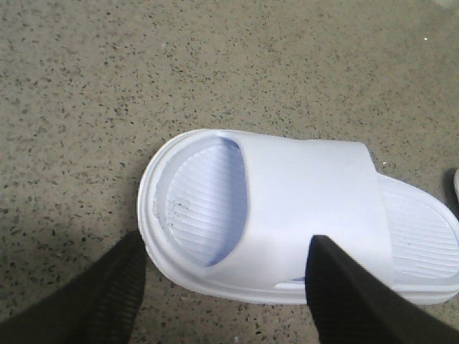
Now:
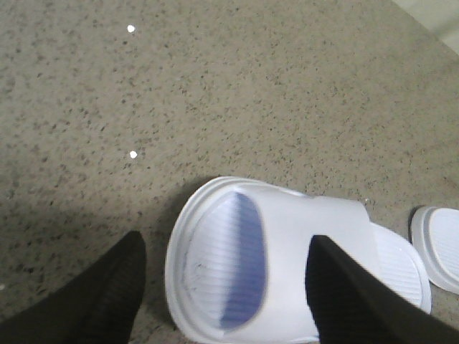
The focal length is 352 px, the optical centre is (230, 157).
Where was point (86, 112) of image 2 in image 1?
[68, 71]
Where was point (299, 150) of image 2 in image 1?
[299, 112]
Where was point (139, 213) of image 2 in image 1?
[121, 163]
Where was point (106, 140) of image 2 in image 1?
[87, 96]
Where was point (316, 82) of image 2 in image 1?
[315, 50]
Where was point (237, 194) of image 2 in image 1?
[222, 141]
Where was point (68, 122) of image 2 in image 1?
[50, 80]
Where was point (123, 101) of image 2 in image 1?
[106, 63]
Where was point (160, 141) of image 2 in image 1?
[144, 99]
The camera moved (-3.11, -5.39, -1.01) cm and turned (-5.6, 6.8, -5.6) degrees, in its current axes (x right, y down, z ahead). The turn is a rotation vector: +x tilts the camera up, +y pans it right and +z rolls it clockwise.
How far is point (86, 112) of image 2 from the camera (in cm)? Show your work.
Same point in image 1: (68, 71)
Lens distortion: small
Without the rotation = (68, 71) rotated by (5.6, -6.8, 5.6) degrees = (20, 7)
Disparity in y = 7 - 112 = -105 px
Pixels from centre = 7 - 157 = -150 px
Depth = (focal length * move down - pixels from centre * move ahead) / disparity = (352 * (-5.39) - (-150) * (-1.01)) / (-105) = (-1897.28 - 151.5) / (-105) = -2048.78 / (-105) = 19.5 cm
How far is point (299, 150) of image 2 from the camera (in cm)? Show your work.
Same point in image 1: (299, 112)
Lens distortion: small
Without the rotation = (299, 112) rotated by (5.6, -6.8, 5.6) degrees = (263, 83)
Disparity in y = 83 - 150 = -67 px
Pixels from centre = 83 - 157 = -74 px
Depth = (focal length * move down - pixels from centre * move ahead) / disparity = (352 * (-5.39) - (-74) * (-1.01)) / (-67) = (-1897.28 - 74.74) / (-67) = -1972.02 / (-67) = 29.4 cm
